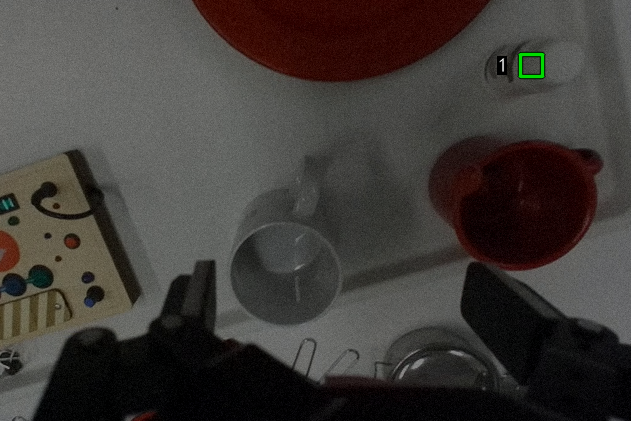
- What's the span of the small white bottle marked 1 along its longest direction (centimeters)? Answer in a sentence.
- I make the small white bottle marked 1 about 7.4 centimeters.
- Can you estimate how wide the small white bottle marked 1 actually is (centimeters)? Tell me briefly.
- Around 3.6 centimeters across.
